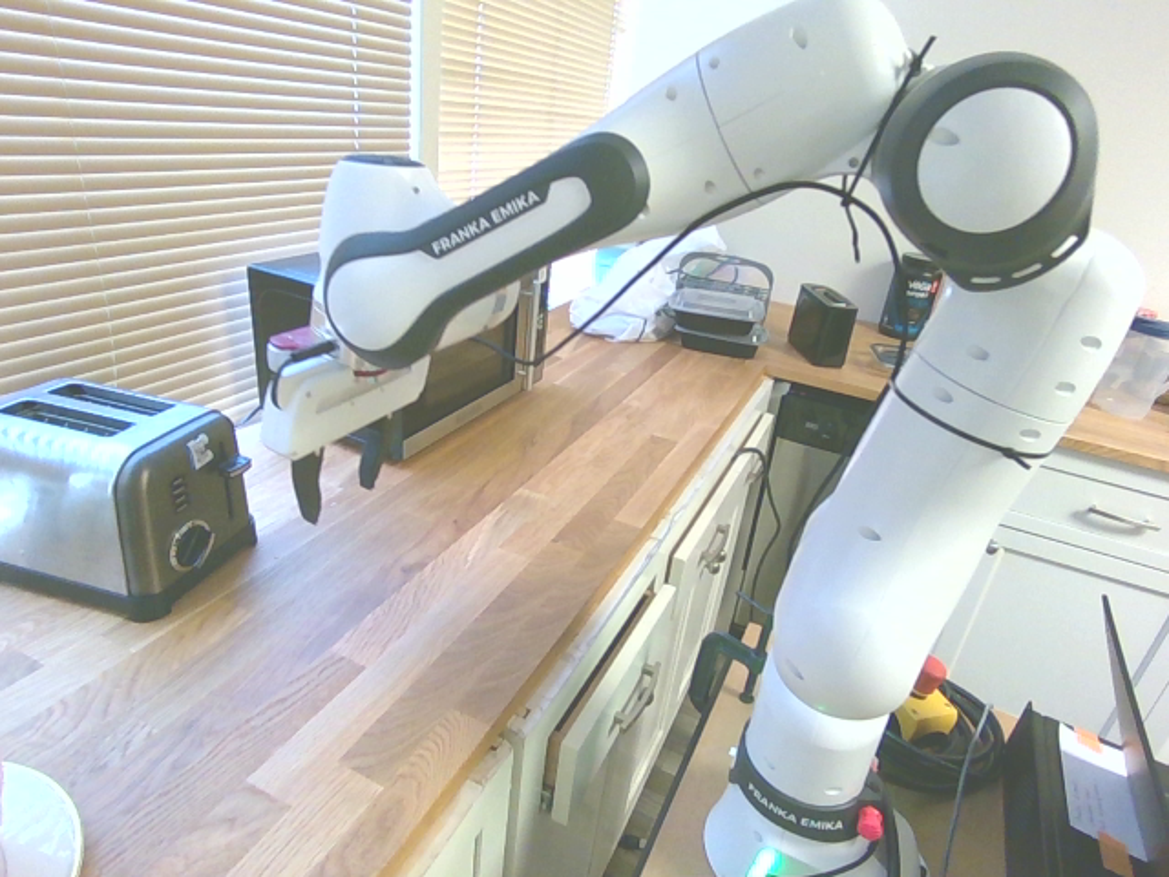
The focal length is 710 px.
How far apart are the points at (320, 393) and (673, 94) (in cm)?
37.5
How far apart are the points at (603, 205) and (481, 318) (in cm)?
16.4
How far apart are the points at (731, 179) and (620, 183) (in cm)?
7.4
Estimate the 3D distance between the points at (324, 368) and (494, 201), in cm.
25.2
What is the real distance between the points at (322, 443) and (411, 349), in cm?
19.6
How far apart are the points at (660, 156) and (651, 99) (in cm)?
3.8
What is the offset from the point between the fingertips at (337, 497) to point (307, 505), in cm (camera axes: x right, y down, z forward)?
-1.0, 0.3, -5.3
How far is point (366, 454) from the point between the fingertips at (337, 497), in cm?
5.5
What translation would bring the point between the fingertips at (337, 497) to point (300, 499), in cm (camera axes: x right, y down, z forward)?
-1.7, -0.3, -5.2
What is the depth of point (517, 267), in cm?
46.8
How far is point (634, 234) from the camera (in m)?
0.472
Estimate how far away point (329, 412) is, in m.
0.639
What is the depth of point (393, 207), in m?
0.574
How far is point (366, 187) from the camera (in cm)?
56.4
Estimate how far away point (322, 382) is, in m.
0.612
